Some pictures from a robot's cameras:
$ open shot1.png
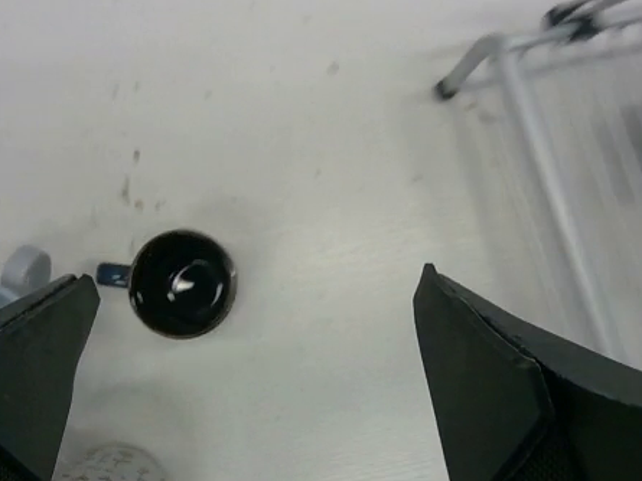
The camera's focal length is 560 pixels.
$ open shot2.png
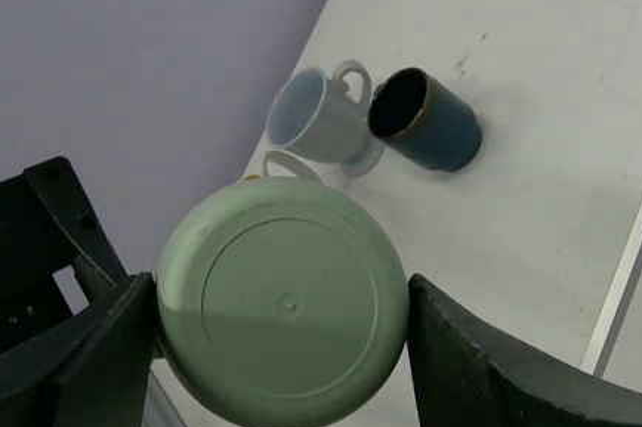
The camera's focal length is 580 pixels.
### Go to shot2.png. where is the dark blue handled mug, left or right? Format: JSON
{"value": "right"}

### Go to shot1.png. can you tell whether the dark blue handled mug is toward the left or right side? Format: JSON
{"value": "left"}

